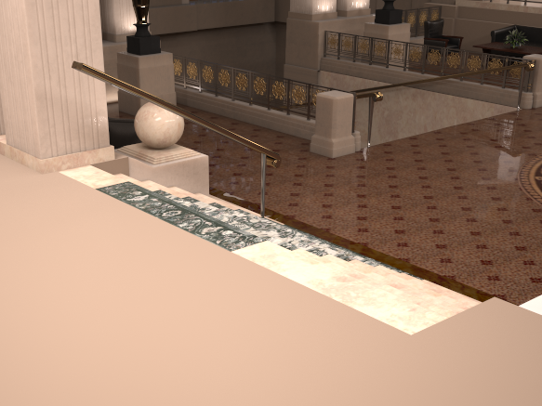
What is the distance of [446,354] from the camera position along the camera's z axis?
167 inches

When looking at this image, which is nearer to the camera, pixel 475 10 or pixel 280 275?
pixel 280 275

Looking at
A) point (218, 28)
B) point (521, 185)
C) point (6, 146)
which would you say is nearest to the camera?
point (6, 146)

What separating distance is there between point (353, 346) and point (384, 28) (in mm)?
13611

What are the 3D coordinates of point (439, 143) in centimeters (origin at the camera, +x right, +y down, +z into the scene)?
(243, -84, 1214)

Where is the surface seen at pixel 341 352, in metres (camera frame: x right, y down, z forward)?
(0.37, 0.78, 4.24)

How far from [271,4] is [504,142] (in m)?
14.4

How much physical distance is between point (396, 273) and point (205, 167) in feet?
8.80

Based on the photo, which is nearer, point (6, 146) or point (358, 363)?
point (358, 363)

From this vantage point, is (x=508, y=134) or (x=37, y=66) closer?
(x=37, y=66)

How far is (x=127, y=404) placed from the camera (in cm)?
373

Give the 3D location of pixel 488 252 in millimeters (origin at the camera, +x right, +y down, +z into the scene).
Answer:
(2146, 493, 8178)

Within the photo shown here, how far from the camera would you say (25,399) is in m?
3.75

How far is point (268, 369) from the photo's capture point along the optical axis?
406cm

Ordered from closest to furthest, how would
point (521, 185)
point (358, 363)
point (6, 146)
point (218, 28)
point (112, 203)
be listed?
point (358, 363)
point (112, 203)
point (6, 146)
point (521, 185)
point (218, 28)

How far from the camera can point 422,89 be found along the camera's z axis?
52.1 ft

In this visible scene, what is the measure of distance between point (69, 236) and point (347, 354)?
247cm

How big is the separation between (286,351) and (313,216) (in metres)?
4.95

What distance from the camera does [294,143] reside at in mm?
12083

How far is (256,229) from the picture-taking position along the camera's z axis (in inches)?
250

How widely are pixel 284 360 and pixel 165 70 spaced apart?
10.1 meters

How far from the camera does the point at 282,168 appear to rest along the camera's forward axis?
428 inches

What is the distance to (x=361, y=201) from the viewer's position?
9.64 metres
